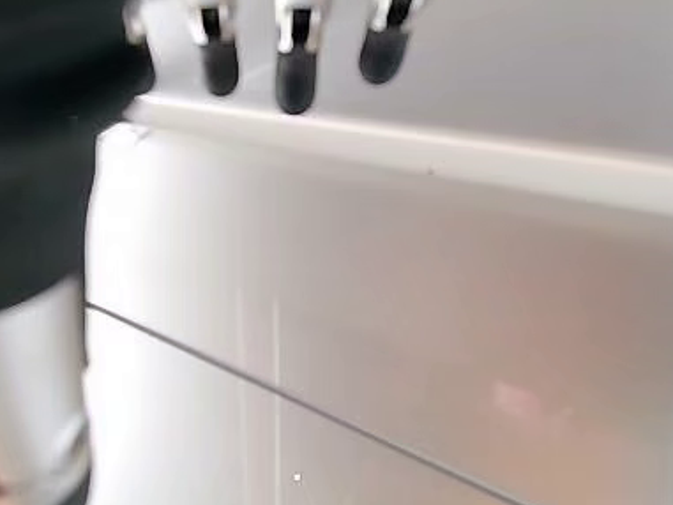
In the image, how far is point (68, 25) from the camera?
51 mm

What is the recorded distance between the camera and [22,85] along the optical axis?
2.02 inches

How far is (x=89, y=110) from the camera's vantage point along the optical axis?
0.059m

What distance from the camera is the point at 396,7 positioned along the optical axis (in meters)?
0.162

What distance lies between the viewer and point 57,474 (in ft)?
0.251

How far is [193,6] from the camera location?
0.507 ft

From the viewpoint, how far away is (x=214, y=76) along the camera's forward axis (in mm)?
183

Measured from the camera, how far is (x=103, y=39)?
5.6 cm
